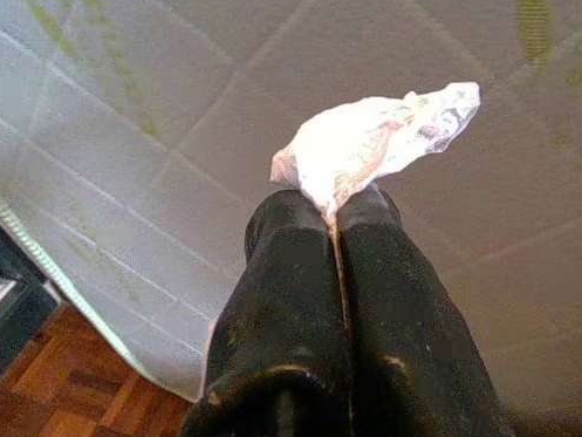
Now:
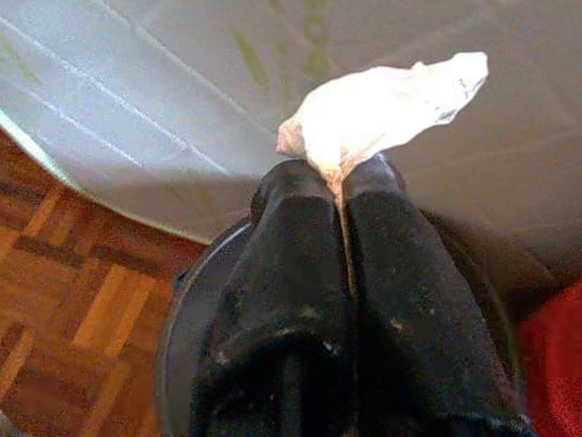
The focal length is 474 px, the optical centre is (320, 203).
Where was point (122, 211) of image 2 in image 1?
[189, 397]
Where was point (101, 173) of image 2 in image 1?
[176, 367]
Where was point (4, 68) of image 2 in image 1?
[117, 296]
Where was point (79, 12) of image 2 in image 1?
[184, 266]
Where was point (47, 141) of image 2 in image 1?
[136, 343]
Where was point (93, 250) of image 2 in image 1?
out of view
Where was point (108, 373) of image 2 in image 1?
out of view
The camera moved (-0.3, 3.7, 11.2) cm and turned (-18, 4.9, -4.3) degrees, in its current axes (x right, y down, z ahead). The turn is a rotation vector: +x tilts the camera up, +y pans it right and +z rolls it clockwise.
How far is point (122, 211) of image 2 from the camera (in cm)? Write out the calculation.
Same point in image 1: (189, 397)
Lens distortion: small
Without the rotation = (189, 397) rotated by (18, -4.9, 4.3) degrees = (147, 230)
Shift in x = 147 - 122 = 25 px
Pixels from centre = 147 - 320 = -173 px
Depth = (focal length * move right - pixels from centre * move ahead) / shift = (474 * (-0.3) - (-173) * 11.2) / 25 = (-142.2 - (-1937.6)) / 25 = 1795.4 / 25 = 71.8 cm
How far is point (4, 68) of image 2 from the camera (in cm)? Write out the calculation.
Same point in image 1: (117, 296)
Lens distortion: small
Without the rotation = (117, 296) rotated by (18, -4.9, 4.3) degrees = (67, 129)
Shift in x = 67 - 4 = 63 px
Pixels from centre = 67 - 320 = -253 px
Depth = (focal length * move right - pixels from centre * move ahead) / shift = (474 * (-0.3) - (-253) * 11.2) / 63 = (-142.2 - (-2833.6)) / 63 = 2691.4 / 63 = 42.7 cm
